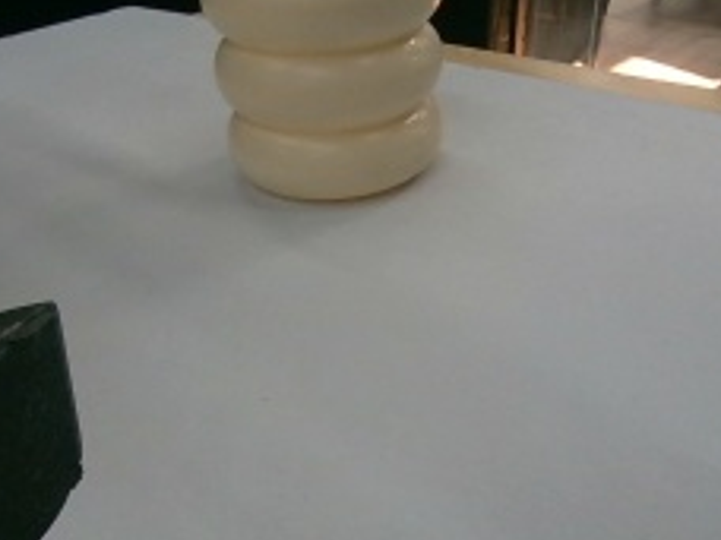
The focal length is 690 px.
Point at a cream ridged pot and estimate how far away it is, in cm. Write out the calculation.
Location: (327, 67)
Opposite edges: (219, 78), (434, 78)
Size in the image = 434 - 219 = 215 px
Actual size: about 9.2 cm
Depth = focal length * actual size / size in the image = 690 * 9.2 / 215 = 29.5 cm
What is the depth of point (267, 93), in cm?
28.1
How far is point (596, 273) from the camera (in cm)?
25.6
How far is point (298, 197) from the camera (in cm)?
31.0
